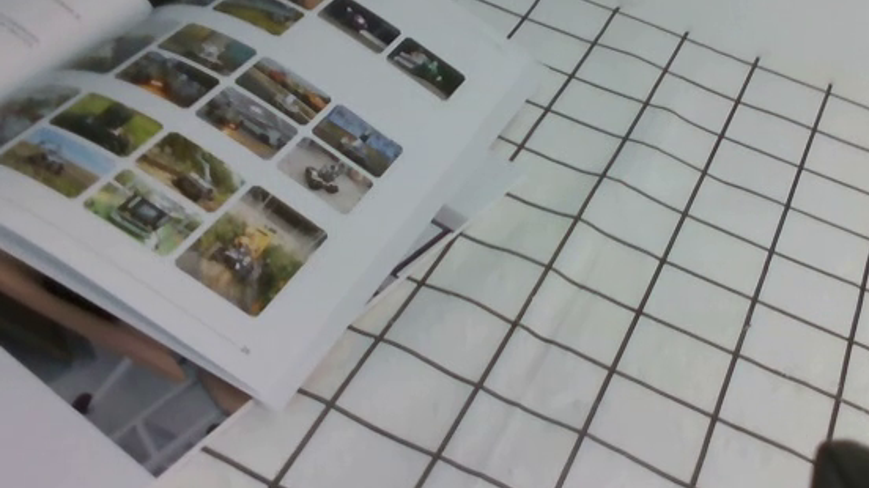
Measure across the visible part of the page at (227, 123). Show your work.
True size ~ 18.2 cm
Opposite edges: (110, 41), (407, 249)
Size in the image = sqrt((407 - 110)**2 + (249 - 41)**2) = 363 px
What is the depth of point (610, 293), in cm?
46.0
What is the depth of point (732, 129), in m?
0.568
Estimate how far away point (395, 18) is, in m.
0.542
